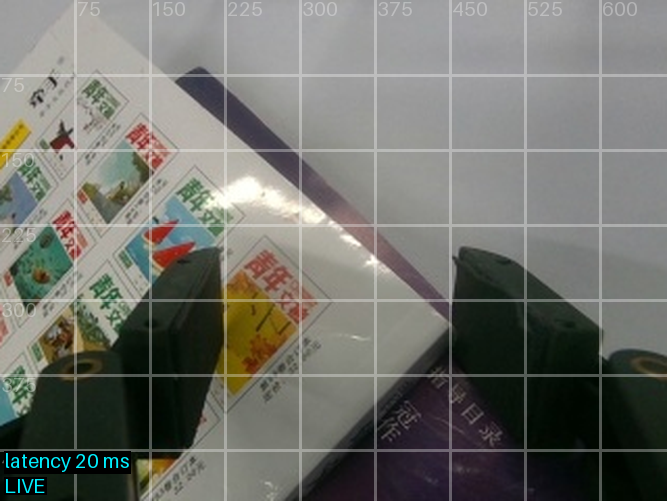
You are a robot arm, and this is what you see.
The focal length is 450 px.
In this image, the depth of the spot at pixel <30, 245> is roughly 0.14 m.
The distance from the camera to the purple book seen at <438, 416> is 0.10 m.
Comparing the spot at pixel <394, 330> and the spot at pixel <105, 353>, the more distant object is the spot at pixel <394, 330>.
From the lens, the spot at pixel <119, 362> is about 0.06 m away.
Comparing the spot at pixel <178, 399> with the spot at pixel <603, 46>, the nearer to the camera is the spot at pixel <178, 399>.
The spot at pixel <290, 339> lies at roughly 0.09 m from the camera.
